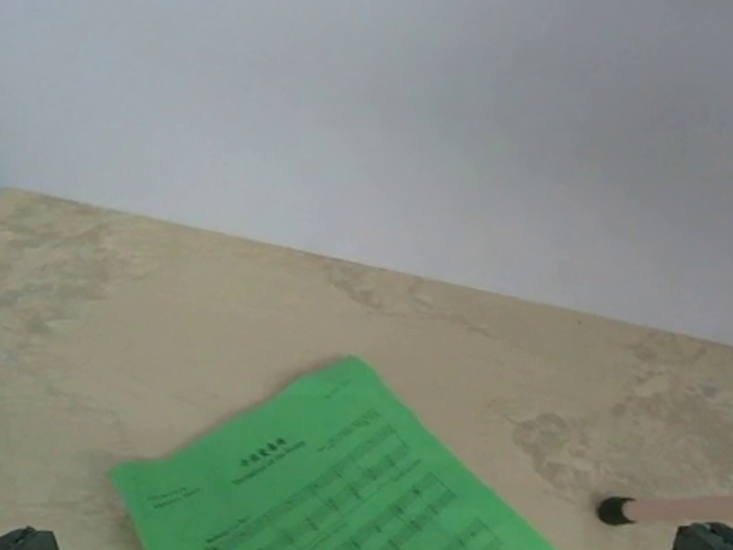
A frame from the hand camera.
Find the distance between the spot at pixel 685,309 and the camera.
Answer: 0.652 m
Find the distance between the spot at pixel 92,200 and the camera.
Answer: 0.591 m
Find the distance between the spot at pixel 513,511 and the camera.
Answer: 0.445 m
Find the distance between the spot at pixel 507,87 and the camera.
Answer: 0.523 m
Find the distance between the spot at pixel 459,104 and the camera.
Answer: 0.532 m
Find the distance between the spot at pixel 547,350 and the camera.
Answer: 0.593 m
